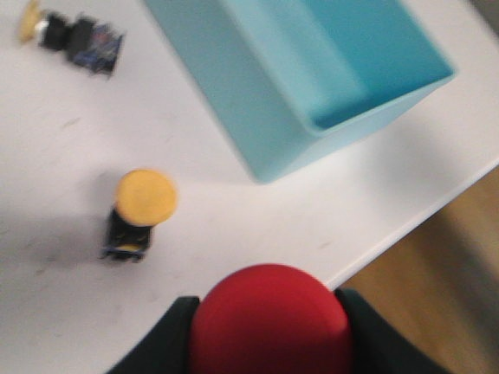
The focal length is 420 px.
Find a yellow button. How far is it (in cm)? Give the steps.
Position in the image: (145, 194)
Opposite edges: (116, 197), (176, 197)
Size in pixels = 176 - 116 = 60 px
True size ≈ 3.7 cm
Depth = focal length · true size / size in pixels = 420 · 3.7 / 60 = 25.9 cm
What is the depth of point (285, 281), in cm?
8.9
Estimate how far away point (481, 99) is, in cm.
63.0
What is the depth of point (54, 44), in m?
0.357
